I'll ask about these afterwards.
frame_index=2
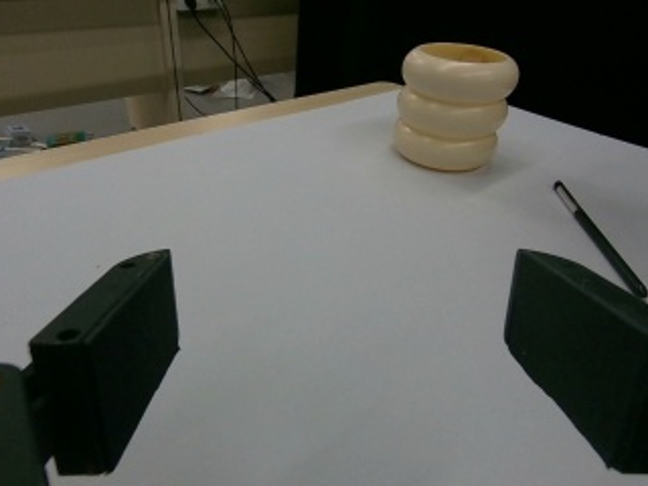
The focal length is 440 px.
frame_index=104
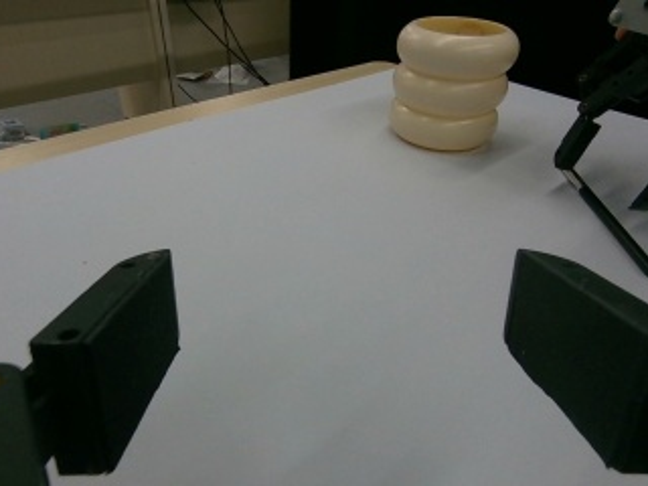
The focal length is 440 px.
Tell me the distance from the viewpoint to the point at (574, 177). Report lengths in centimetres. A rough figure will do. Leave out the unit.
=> 36
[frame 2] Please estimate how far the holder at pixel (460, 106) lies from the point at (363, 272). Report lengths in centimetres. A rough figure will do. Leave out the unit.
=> 19
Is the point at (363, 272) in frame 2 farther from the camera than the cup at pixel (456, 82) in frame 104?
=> Nope
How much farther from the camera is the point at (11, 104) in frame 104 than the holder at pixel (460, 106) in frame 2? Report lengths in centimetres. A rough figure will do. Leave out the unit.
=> 105
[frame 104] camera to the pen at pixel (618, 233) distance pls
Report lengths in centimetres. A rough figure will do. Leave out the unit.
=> 31
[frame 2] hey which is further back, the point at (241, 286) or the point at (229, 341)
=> point at (241, 286)
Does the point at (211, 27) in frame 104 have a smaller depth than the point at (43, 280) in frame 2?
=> Nope
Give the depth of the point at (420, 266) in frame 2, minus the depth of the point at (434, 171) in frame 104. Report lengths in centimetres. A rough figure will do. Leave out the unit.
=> -8
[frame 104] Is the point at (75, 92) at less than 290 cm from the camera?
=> Yep
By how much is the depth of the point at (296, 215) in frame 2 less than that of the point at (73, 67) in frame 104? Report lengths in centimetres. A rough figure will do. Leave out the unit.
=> 116
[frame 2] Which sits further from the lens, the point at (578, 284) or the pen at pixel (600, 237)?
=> pen at pixel (600, 237)
